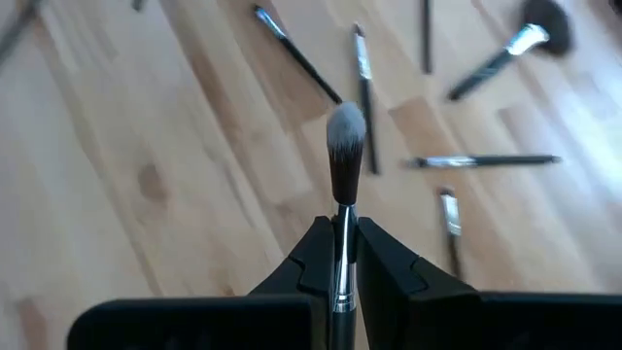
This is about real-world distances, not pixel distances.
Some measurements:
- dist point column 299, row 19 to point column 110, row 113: 17.5 cm
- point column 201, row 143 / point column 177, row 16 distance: 11.5 cm
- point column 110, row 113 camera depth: 24.1 cm
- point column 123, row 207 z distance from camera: 22.9 cm
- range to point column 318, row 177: 25.1 cm
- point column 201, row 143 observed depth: 24.5 cm
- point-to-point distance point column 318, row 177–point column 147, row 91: 15.3 cm
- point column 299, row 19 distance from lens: 27.7 cm
